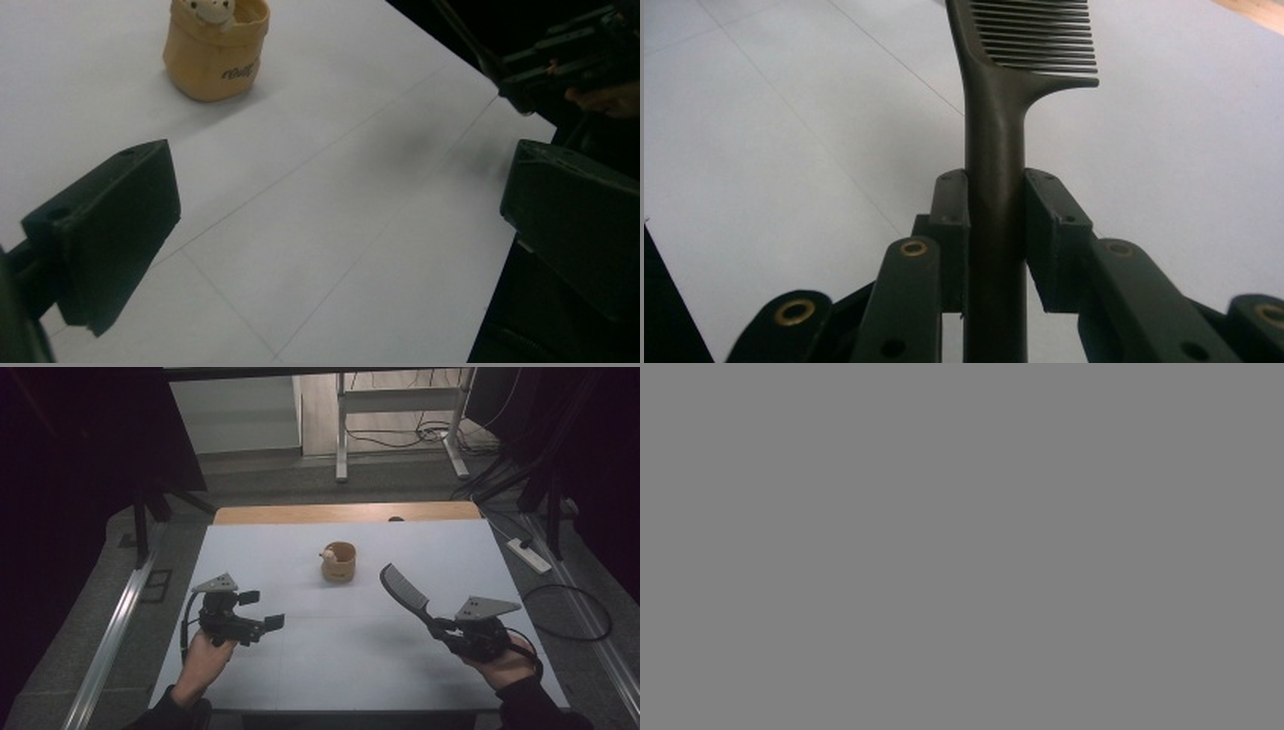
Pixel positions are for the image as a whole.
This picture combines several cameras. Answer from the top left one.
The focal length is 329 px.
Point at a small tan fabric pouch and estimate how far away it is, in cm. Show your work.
Location: (219, 50)
Opposite edges: (163, 51), (260, 51)
Size in the image = 260 - 163 = 97 px
Real size: about 8.2 cm
Distance = focal length * real size / size in the image = 329 * 8.2 / 97 = 27.8 cm
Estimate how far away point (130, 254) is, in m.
0.068
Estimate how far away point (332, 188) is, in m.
0.296
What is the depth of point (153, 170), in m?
0.074
